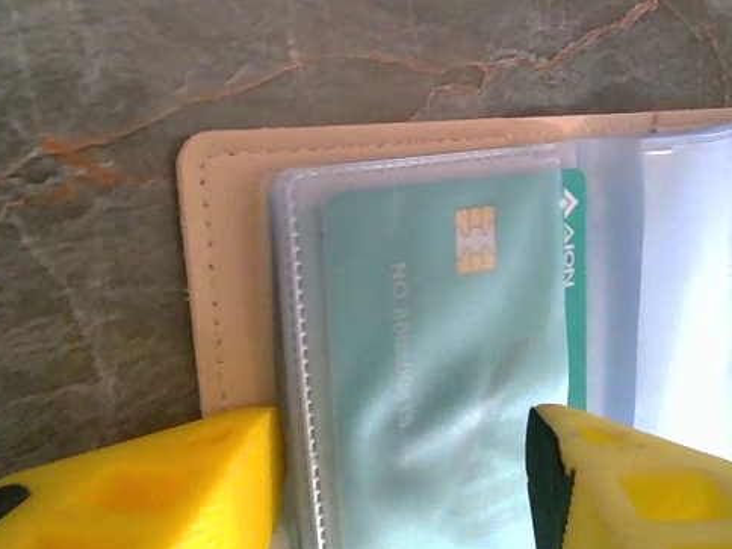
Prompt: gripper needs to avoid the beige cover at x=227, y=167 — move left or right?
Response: Right

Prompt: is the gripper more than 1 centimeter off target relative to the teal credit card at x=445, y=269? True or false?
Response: True

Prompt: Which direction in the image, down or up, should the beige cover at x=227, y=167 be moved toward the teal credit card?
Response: Down

